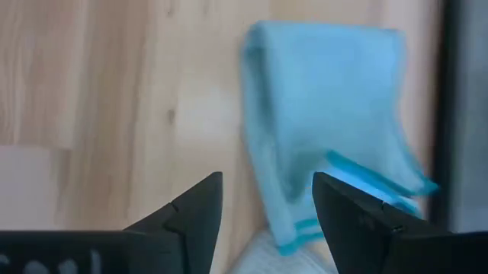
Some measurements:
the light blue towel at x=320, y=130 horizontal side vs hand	right
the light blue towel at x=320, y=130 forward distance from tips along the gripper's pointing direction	10 centimeters
